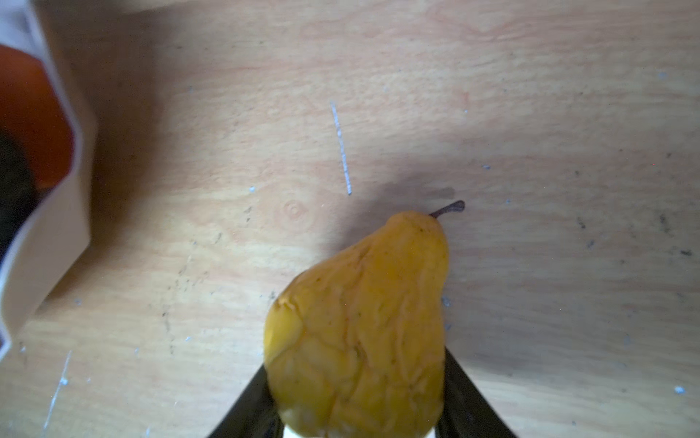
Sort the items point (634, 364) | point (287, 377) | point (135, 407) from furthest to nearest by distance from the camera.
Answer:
point (135, 407)
point (634, 364)
point (287, 377)

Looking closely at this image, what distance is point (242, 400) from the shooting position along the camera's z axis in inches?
2.73

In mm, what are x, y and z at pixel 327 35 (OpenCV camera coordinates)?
(-15, -101, 146)

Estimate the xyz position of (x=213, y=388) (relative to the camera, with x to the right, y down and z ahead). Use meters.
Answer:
(-0.076, 0.088, 0.134)

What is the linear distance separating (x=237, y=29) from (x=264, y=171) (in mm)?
94

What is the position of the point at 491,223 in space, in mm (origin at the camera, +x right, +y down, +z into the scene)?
(66, 3, 116)

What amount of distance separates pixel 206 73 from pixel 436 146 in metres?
0.15

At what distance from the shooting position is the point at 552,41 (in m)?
0.12

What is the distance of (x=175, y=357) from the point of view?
14.1 cm

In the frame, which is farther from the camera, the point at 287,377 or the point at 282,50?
the point at 282,50

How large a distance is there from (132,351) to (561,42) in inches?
11.13

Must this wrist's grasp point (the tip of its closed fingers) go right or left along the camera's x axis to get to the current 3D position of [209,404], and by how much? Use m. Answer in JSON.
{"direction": "left", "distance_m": 0.079}

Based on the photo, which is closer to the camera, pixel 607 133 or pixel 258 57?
pixel 607 133

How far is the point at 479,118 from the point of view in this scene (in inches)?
4.84

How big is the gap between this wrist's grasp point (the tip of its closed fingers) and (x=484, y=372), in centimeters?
6.1

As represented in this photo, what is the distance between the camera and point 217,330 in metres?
0.14

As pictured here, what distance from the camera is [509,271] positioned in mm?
112

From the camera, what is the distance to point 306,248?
0.13 m

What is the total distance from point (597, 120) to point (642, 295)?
7.3 cm

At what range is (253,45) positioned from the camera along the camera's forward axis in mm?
155

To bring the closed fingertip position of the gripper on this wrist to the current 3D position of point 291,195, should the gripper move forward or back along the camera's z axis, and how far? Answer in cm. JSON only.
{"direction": "forward", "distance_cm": 4.2}

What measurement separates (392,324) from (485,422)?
3.1cm

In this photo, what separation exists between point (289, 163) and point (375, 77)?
0.214ft

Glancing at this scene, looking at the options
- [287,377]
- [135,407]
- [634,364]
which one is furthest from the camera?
[135,407]

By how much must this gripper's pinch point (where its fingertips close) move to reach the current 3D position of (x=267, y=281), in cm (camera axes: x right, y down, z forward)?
(-4.7, -1.8, 3.9)

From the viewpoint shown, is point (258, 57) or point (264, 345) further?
point (258, 57)

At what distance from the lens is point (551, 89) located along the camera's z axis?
0.388 feet
